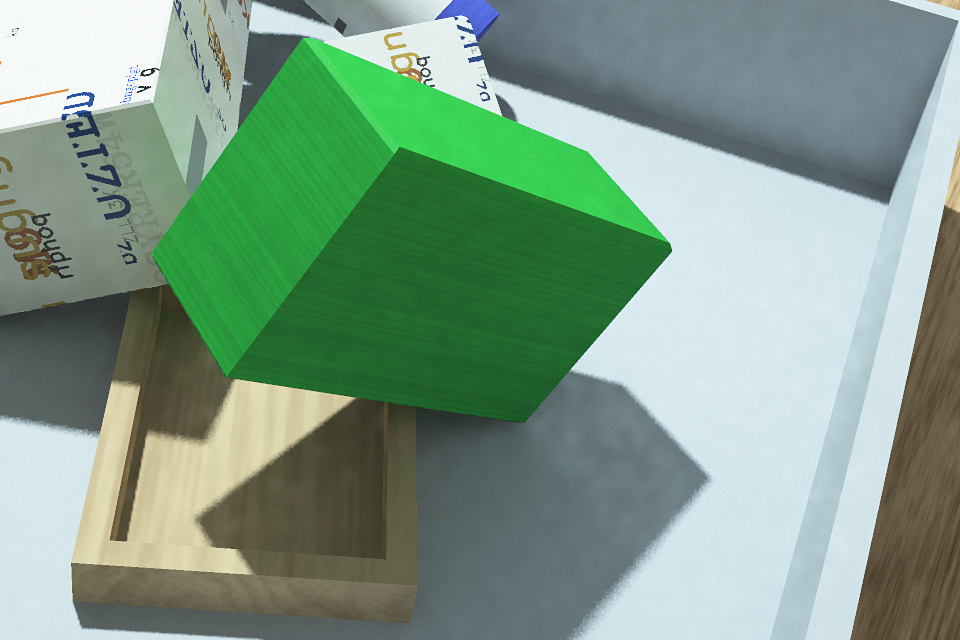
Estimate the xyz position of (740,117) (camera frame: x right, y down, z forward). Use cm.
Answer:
(10.0, -7.8, 57.5)

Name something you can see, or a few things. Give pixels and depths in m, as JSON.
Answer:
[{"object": "block", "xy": [402, 245], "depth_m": 0.348}]

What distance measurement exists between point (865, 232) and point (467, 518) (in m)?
0.217

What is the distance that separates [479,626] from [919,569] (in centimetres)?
13.1

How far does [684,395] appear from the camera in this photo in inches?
18.05

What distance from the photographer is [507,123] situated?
1.319ft

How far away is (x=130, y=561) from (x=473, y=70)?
0.730 feet

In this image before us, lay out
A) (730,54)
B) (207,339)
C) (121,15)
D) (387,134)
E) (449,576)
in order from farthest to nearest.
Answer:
(730,54)
(121,15)
(449,576)
(207,339)
(387,134)

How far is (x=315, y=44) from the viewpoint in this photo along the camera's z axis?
0.347 m

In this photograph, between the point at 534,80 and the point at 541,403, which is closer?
the point at 541,403

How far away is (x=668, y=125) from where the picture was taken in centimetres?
58.1

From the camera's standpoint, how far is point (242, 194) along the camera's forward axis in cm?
35.4

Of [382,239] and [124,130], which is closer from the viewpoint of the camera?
[382,239]

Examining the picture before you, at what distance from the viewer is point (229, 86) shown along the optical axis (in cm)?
48.0

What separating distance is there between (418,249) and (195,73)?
12.3 cm

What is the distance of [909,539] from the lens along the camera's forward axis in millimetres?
429

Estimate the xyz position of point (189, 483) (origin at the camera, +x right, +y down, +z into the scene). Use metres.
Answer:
(-0.077, 0.043, 0.396)

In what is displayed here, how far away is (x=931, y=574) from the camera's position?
41.9cm
